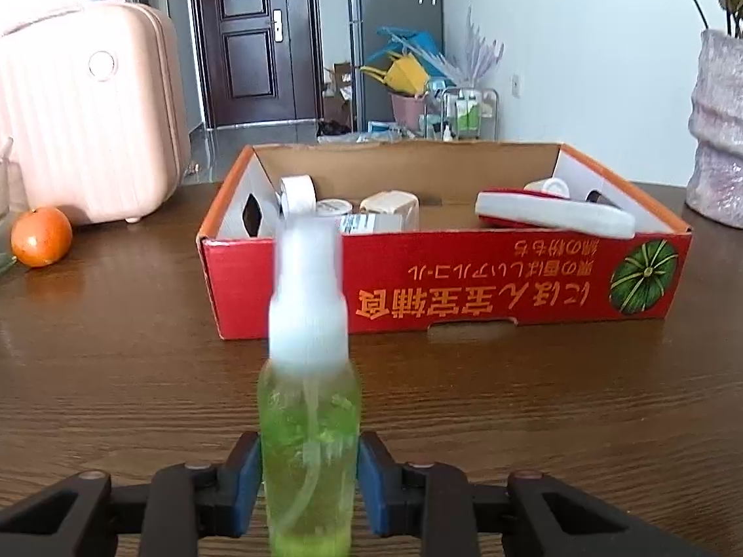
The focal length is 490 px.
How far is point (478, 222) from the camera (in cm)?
45.0
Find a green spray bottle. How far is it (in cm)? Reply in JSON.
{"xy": [308, 382], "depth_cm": 11.9}
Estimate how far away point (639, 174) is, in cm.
94.0
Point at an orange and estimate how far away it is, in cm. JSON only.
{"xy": [42, 234], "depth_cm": 41.4}
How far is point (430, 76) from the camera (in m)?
2.262
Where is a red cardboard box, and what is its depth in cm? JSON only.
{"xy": [457, 269], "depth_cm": 27.8}
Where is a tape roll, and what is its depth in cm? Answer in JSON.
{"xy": [297, 192], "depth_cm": 43.3}
